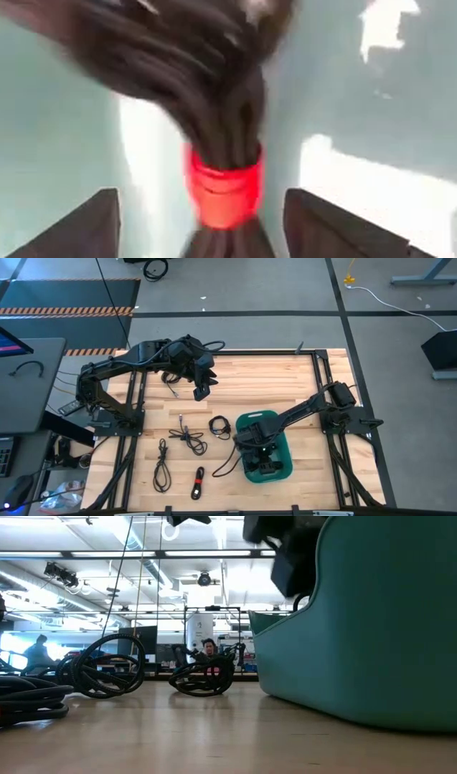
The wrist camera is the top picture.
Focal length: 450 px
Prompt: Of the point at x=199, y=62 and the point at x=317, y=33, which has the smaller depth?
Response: the point at x=199, y=62

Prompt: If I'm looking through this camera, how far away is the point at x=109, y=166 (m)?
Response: 0.150 meters

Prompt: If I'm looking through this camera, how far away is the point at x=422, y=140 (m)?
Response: 0.123 meters

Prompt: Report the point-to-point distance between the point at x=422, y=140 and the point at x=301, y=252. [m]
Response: 0.048 meters

